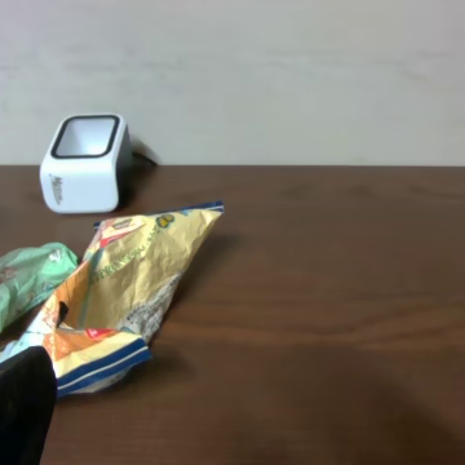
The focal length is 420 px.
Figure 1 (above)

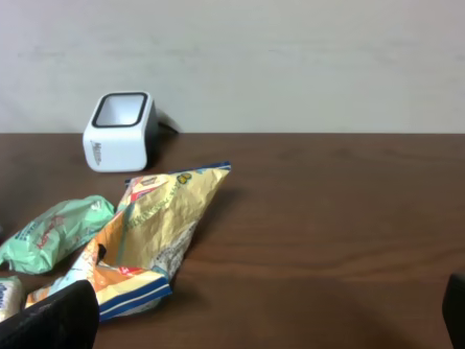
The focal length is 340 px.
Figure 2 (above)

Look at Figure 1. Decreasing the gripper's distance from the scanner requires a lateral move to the left.
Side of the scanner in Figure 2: left.
